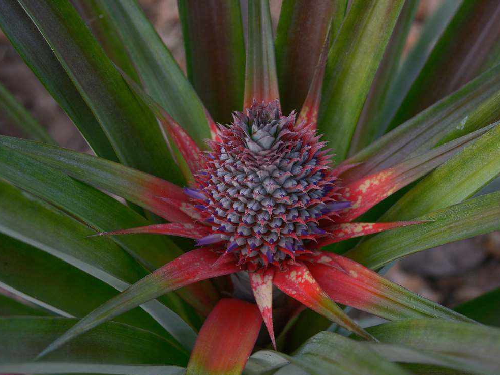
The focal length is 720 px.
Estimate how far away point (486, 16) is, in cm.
55.4
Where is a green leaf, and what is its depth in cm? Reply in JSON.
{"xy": [99, 173], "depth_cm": 43.2}
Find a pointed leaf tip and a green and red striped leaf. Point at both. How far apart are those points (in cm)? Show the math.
Pointed leaf tip: pixel (315, 296), depth ≈ 41.9 cm
Green and red striped leaf: pixel (151, 289), depth ≈ 39.6 cm
Offset in the image plane ≈ 9.2 cm
Depth offset = 41.9 − 39.6 = 2.3 cm
Total distance = √(offset in the image plane² + depth offset²) = √(9.2² + 2.3²) = 9.5 cm
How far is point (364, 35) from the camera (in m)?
0.482
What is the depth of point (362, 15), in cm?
48.3
